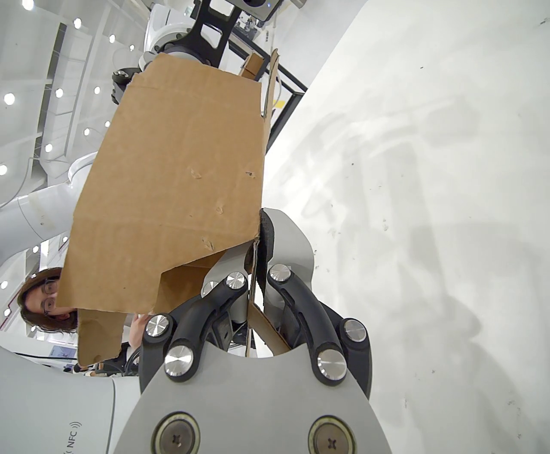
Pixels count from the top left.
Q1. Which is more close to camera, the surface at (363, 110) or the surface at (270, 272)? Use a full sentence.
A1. Weighing the surface at (363, 110) against the surface at (270, 272) for camera distance, the nearer is the surface at (270, 272).

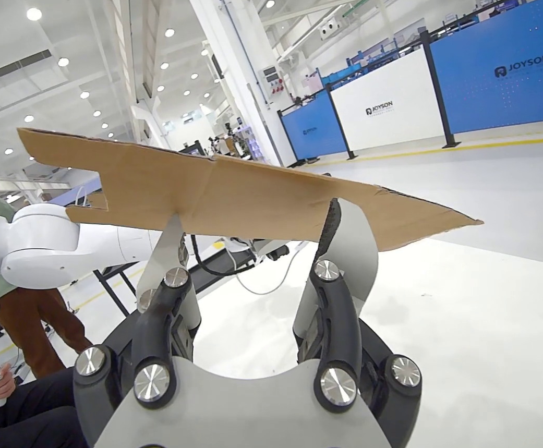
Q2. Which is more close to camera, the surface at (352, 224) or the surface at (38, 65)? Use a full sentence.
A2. Weighing the surface at (352, 224) against the surface at (38, 65) for camera distance, the nearer is the surface at (352, 224).

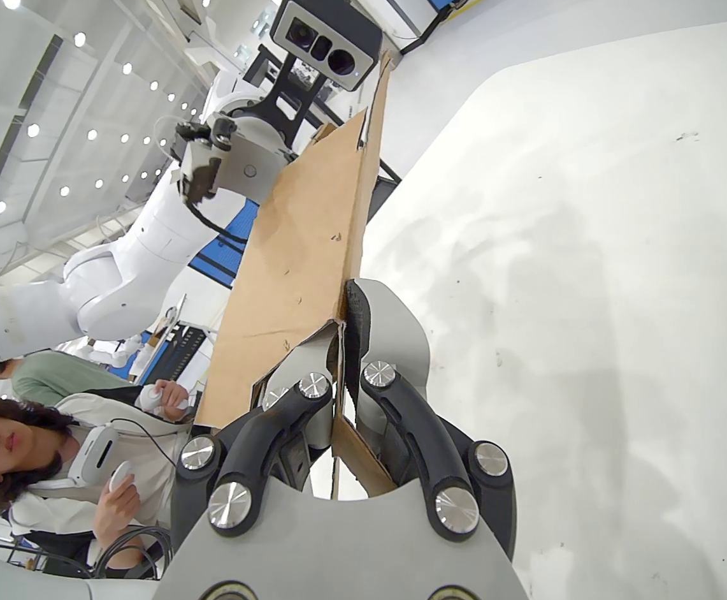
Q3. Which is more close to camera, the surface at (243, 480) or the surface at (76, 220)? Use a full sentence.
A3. Weighing the surface at (243, 480) against the surface at (76, 220) for camera distance, the nearer is the surface at (243, 480).

